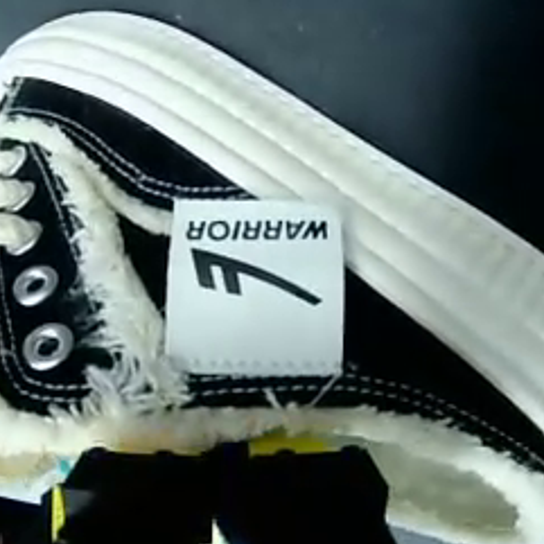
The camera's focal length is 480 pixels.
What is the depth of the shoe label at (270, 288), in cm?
9.4
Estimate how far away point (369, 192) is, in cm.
10.3
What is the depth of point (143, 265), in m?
0.104
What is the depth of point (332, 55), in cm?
10.7
